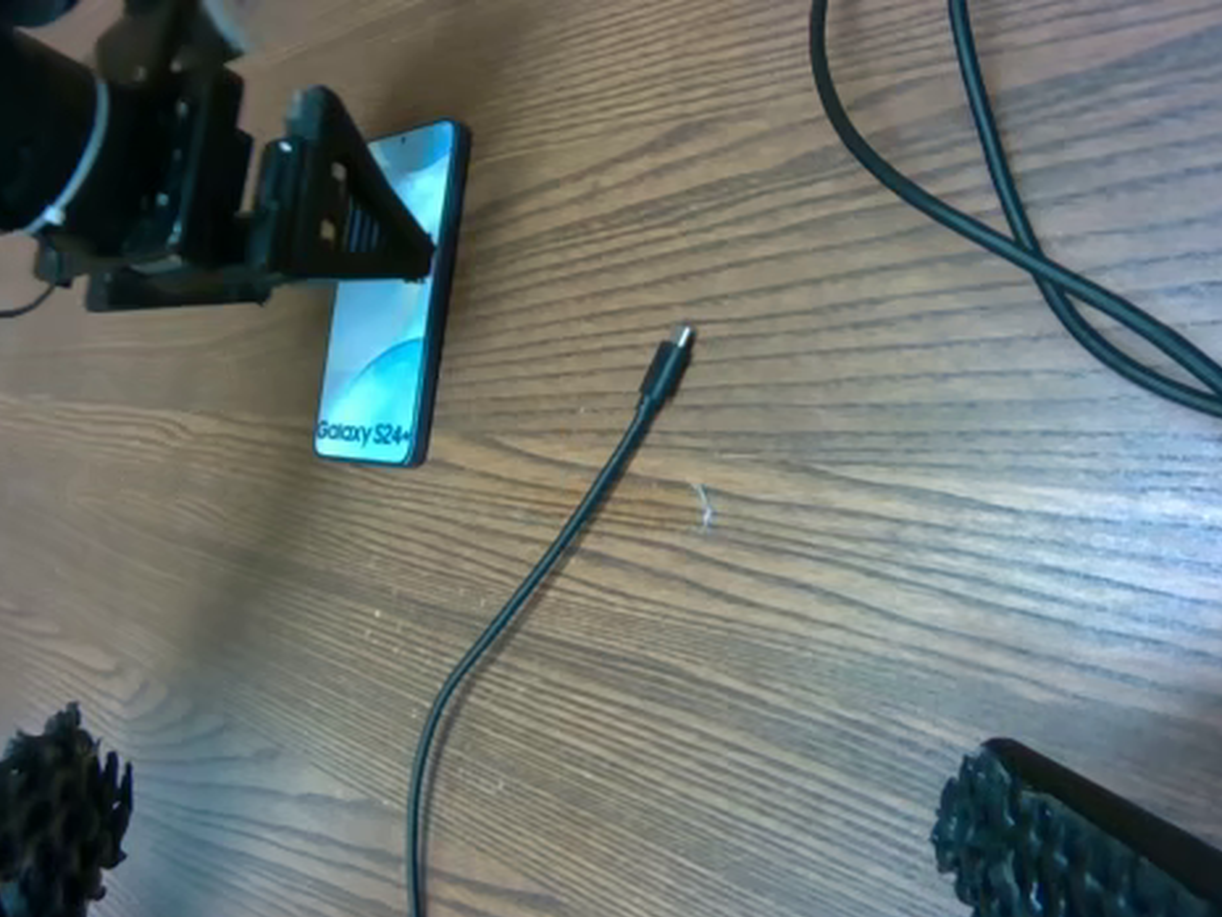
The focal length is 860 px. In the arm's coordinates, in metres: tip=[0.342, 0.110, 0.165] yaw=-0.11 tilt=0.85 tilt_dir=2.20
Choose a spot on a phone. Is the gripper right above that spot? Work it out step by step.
Phone: pixel (387, 311)
Where the gripper would land: (943, 680)
Error right in the picture ~ -0.227 m
Error up in the picture ~ 0.150 m
Picture right, in the arm's axes = (cos(yaw), sin(yaw)) = (cos(-0.11), sin(-0.11)) = (0.994, -0.110)
Picture up, in the arm's axes = (-sin(yaw), cos(yaw)) = (0.110, 0.994)
Move = error right * picture right + error up * picture up = -0.227 * (0.994, -0.110) + 0.150 * (0.110, 0.994) = (-0.209, 0.174) m
New position = tip + move = (0.342, 0.110) + (-0.209, 0.174) = (0.133, 0.284) m
Distance to move = sqrt((-0.209)**2 + 0.174**2) = 0.272 m
Lined up (within 0.02 m)? 0.272 >= 0.02, so no
